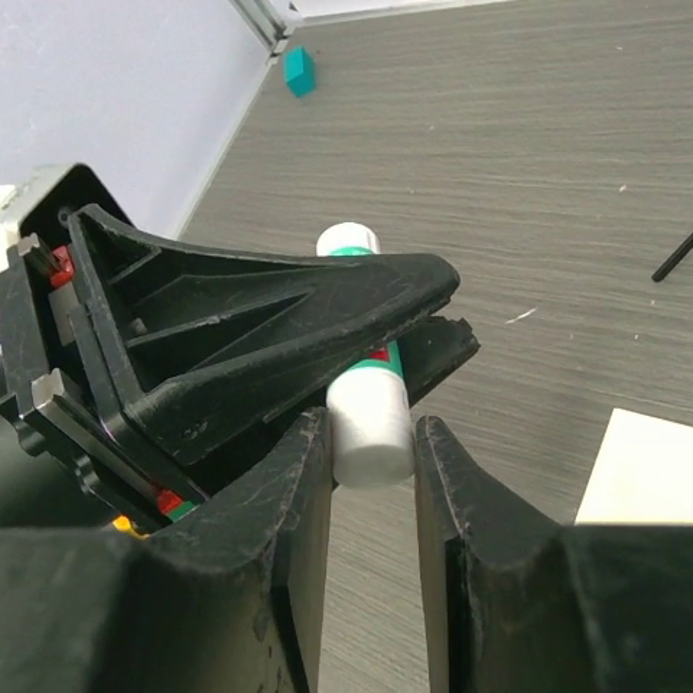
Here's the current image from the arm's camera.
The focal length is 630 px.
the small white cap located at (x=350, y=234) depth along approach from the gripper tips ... 6.2cm
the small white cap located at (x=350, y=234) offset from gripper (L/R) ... Left by 0.7cm
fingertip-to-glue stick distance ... 1.1cm
